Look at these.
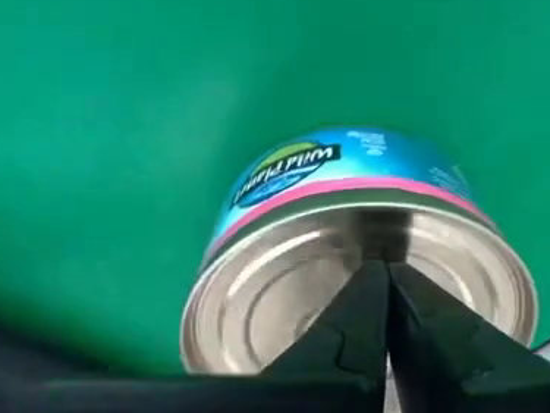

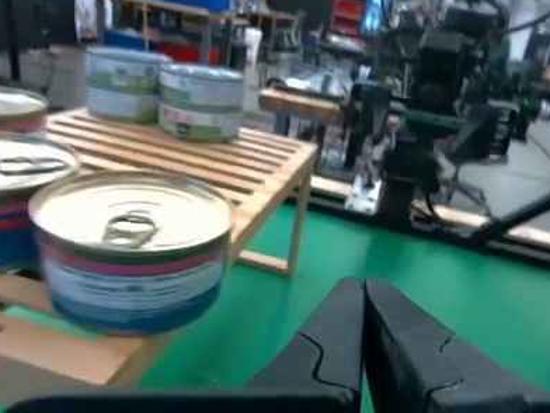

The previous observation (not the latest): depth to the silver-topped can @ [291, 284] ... 10 centimetres.
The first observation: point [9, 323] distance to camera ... 16 centimetres.
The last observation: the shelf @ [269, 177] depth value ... 41 centimetres.
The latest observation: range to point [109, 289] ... 19 centimetres.
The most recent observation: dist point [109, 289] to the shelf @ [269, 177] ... 23 centimetres.
